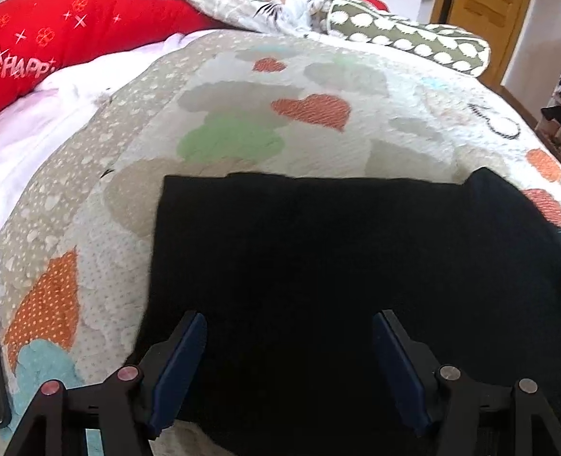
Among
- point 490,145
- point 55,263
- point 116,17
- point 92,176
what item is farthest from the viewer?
point 116,17

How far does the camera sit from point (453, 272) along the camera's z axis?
0.161 m

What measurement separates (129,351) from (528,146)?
0.538 metres

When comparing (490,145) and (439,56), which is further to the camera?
(439,56)

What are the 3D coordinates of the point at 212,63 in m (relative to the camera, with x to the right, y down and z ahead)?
(-0.103, -0.245, 0.378)

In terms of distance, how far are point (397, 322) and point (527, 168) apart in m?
0.347

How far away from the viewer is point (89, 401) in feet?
0.195

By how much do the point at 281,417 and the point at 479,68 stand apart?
0.776 metres

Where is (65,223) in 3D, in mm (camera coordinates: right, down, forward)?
(-172, -5, 187)

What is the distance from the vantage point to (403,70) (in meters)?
0.449

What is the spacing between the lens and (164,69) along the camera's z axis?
36.8 cm

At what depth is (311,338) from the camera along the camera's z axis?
0.134 meters

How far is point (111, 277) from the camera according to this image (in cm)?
16.3

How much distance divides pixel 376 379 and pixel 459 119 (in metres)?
0.383

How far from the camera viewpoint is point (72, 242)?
0.177 m

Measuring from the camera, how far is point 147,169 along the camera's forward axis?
230 millimetres

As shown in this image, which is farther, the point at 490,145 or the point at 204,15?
the point at 204,15

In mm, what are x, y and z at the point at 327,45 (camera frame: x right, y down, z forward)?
(90, -364, 497)

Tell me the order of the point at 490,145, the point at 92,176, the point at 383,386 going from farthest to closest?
the point at 490,145, the point at 92,176, the point at 383,386

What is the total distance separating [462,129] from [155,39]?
623 mm

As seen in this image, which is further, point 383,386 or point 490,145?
point 490,145

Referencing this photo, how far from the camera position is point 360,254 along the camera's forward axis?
0.162 metres

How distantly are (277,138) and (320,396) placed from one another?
8.64 inches
